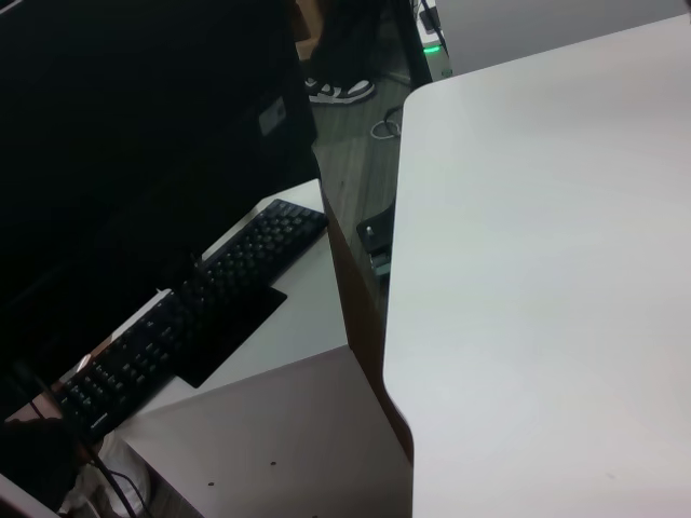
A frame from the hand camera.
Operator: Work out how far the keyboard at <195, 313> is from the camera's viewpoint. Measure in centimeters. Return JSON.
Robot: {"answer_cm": 84.5}
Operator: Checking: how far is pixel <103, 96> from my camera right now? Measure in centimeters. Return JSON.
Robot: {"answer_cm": 63.2}
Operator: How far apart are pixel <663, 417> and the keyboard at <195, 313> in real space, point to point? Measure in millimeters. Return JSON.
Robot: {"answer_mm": 608}
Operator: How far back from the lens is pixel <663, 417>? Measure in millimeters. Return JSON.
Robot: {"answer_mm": 366}
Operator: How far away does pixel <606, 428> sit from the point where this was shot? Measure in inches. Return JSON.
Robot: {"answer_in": 14.7}
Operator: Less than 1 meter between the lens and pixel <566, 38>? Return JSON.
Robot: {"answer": true}
